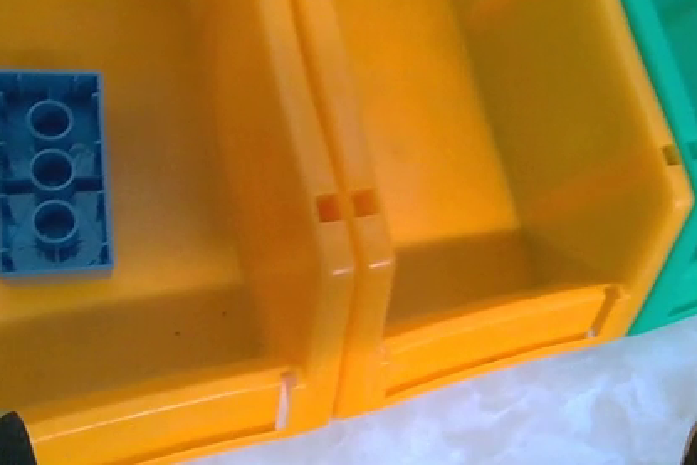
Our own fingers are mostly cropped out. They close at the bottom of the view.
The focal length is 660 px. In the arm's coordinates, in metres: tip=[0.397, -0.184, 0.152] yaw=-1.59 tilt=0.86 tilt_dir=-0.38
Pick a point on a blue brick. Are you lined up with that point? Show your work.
Blue brick: at (51, 178)
Spot straight below the gripper: (209, 442)
Offset right in the picture ≈ -0.052 m
Offset up in the picture ≈ 0.077 m
Picture right, in the arm's axes = (cos(yaw), sin(yaw)) = (cos(-1.59), sin(-1.59)) = (-0.019, -1.000)
Picture up, in the arm's axes = (-sin(yaw), cos(yaw)) = (1.000, -0.019)
Move = offset right × picture right + offset up × picture up = -0.052 × (-0.019, -1.000) + 0.077 × (1.000, -0.019) = (0.078, 0.051) m
New position = tip + move = (0.397, -0.184) + (0.078, 0.051) = (0.475, -0.133) m
Distance to move = √(0.078² + 0.051²) = 0.093 m
Lined up (within 0.02 m)? 0.093 ≥ 0.02, so no
